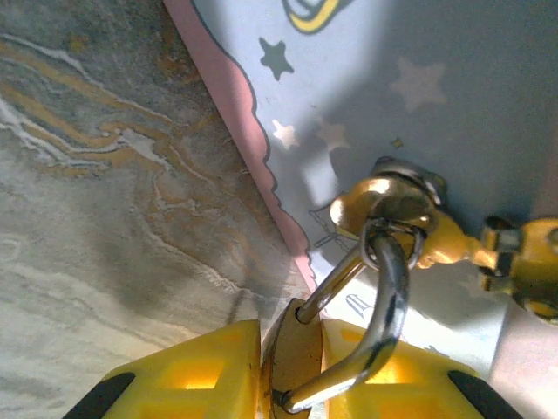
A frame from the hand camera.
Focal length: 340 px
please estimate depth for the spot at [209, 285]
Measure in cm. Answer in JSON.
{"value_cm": 9}
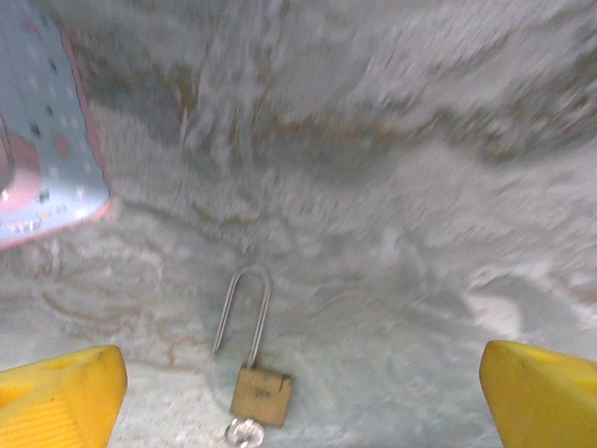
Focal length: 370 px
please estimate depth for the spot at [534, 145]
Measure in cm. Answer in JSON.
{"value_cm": 21}
